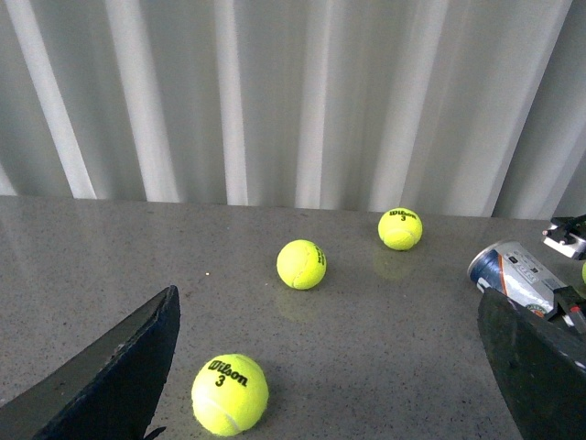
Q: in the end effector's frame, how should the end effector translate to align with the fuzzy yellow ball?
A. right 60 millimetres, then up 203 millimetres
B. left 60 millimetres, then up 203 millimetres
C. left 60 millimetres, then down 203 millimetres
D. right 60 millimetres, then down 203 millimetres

C

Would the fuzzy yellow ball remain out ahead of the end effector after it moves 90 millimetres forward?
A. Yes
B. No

A

